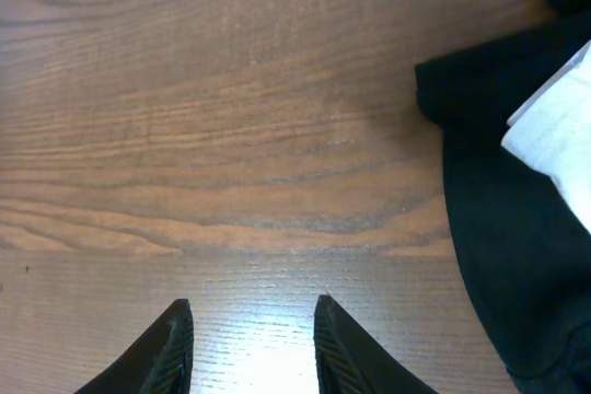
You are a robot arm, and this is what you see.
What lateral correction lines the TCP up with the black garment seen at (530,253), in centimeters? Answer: 14.4 centimeters right
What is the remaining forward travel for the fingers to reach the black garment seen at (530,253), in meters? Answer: 0.082 meters
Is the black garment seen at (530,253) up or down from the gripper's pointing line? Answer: down
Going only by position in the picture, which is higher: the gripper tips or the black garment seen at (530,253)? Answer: the black garment seen at (530,253)
